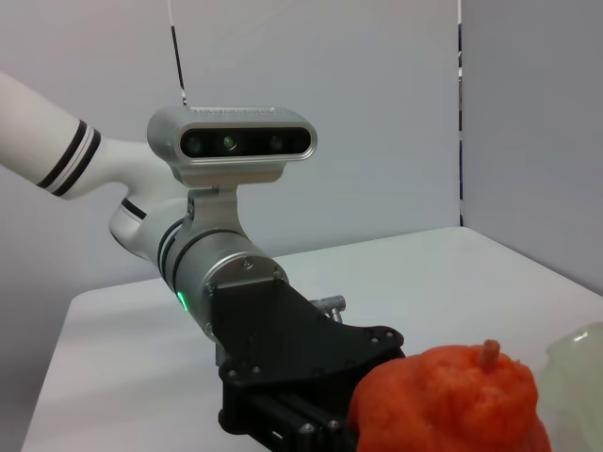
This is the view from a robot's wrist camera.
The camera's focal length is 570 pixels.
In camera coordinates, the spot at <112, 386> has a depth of 55.6 cm.
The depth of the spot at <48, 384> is 57.0 cm.
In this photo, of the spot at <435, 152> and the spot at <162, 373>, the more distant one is the spot at <435, 152>.
